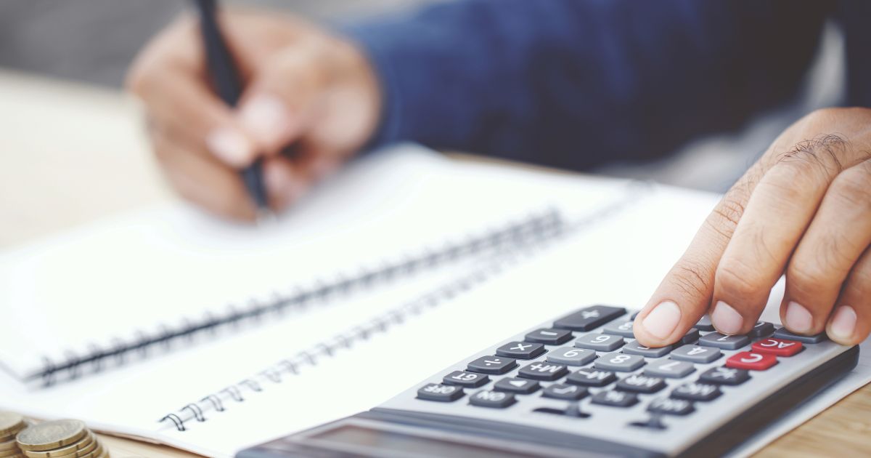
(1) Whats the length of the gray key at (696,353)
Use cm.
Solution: 1.4
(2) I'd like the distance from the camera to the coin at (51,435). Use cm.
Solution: 36.8
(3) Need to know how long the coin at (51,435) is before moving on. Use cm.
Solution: 2.0
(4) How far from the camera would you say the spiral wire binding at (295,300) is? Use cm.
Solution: 49.5
